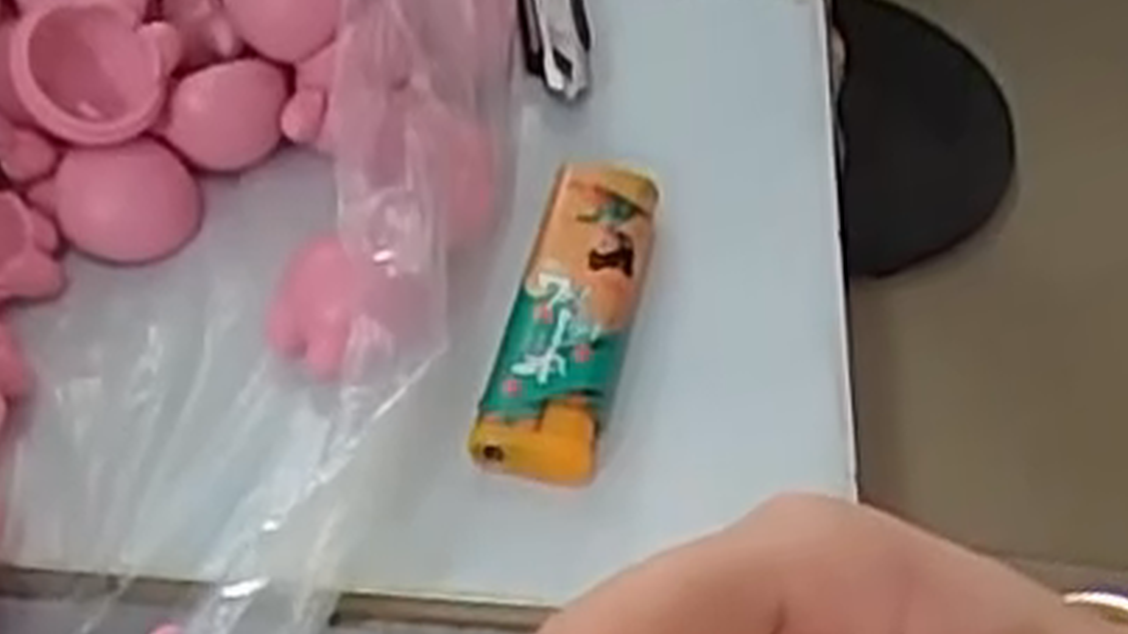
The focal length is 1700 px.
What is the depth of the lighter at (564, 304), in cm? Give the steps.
Endpoints: (612, 164), (524, 477)
Real span ≈ 6.5 cm
Span in the image = √((612 - 524)² + (477 - 164)²) = 325 px
Depth = focal length · real span / span in the image = 1700 · 6.5 / 325 = 34.0 cm
